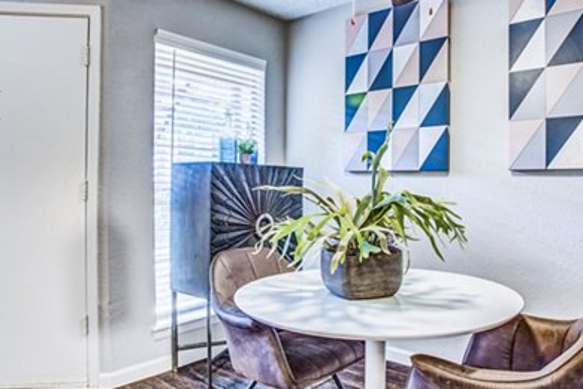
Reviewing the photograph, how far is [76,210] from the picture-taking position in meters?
2.75

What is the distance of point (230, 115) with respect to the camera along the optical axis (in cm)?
339

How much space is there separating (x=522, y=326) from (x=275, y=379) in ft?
3.05

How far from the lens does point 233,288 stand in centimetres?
222

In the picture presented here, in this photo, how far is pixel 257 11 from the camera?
138 inches

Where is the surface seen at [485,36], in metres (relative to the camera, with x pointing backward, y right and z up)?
(-2.55, 1.10, 0.90)

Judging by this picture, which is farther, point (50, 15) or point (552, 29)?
point (50, 15)

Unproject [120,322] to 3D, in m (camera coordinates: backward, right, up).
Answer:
(-2.79, -0.95, -0.72)

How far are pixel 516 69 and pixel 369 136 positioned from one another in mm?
999

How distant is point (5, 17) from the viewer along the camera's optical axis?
2692 millimetres

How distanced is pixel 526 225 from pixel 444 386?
1.47 metres

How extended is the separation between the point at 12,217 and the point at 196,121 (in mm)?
1154

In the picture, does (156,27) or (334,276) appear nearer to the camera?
(334,276)

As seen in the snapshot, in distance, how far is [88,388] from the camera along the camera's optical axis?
8.94 feet

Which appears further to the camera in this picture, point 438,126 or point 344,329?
point 438,126

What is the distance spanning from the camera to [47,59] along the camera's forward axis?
8.91 feet

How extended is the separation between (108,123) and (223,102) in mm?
836

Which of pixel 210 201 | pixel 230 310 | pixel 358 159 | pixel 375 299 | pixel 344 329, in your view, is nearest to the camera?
pixel 344 329

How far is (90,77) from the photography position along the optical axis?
273 centimetres

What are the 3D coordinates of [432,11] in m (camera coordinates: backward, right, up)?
(-2.72, 0.85, 1.10)

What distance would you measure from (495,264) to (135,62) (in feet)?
7.76

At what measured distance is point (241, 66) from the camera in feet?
11.2

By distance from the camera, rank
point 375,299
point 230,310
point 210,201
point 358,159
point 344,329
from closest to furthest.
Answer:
point 344,329 → point 375,299 → point 230,310 → point 210,201 → point 358,159
